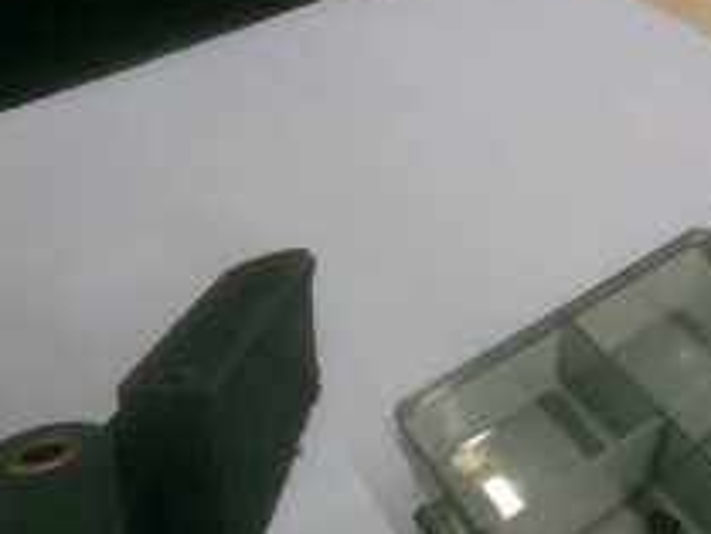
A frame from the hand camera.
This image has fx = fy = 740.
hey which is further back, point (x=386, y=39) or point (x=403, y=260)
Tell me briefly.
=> Probably point (x=386, y=39).
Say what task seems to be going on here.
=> The gripper seems to be picking or sorting small items using a divided container.
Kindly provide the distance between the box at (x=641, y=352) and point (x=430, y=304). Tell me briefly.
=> I'd say 8.4 cm.
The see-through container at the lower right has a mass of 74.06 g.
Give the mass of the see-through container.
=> The container has a mass of 74.06 g.
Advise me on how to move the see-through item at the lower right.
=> Keep it level and grip its outer walls gently so that nothing spills and the thin walls don't crack.
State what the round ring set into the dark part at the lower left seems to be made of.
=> It seems to be made of a brass-coloured metal.
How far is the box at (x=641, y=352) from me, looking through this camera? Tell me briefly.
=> It's about 26.1 cm away.
